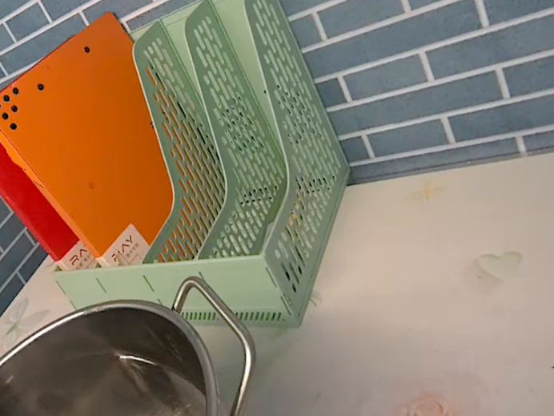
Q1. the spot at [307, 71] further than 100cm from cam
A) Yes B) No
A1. B

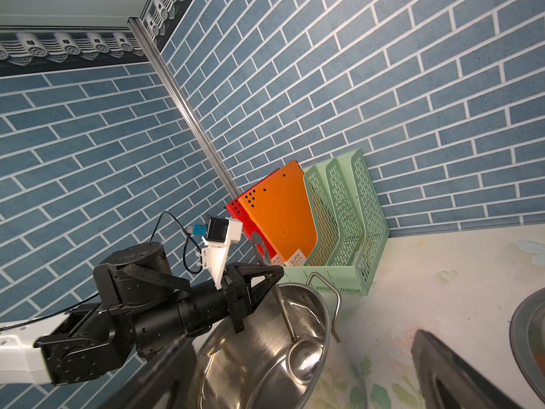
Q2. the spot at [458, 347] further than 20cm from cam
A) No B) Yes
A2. B

